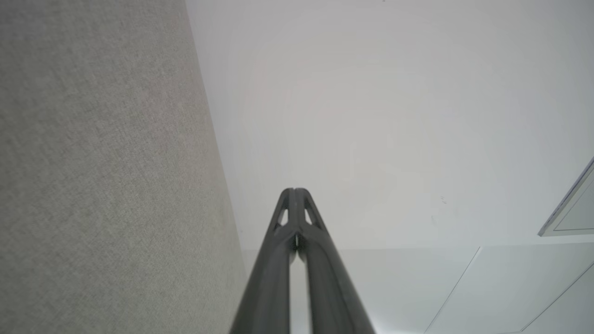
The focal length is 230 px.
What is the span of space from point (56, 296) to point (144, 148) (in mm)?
111

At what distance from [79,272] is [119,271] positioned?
0.028 m

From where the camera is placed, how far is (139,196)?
176mm

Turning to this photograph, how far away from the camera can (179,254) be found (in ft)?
0.703

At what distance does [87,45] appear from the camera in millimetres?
142

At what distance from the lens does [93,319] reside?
0.132m

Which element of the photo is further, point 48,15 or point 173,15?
point 173,15

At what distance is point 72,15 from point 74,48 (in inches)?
0.82

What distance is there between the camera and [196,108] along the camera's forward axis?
0.282 metres

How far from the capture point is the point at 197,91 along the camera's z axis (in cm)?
29.2

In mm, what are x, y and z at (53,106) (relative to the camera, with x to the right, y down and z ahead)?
(-136, -30, 120)

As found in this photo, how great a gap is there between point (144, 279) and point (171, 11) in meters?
0.272

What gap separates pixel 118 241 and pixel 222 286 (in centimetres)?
18.0

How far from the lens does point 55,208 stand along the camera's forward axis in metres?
0.119

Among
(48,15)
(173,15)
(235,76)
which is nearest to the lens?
(48,15)

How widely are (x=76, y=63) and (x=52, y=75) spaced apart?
0.019 m

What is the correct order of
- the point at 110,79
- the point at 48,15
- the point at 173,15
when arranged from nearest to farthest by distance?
the point at 48,15, the point at 110,79, the point at 173,15

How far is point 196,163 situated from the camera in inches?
10.57

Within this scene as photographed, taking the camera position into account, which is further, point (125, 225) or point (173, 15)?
point (173, 15)

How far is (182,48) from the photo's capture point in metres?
0.264

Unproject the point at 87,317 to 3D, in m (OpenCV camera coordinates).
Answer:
(-0.126, 0.095, 0.129)

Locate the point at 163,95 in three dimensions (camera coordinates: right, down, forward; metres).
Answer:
(-0.128, -0.063, 0.217)
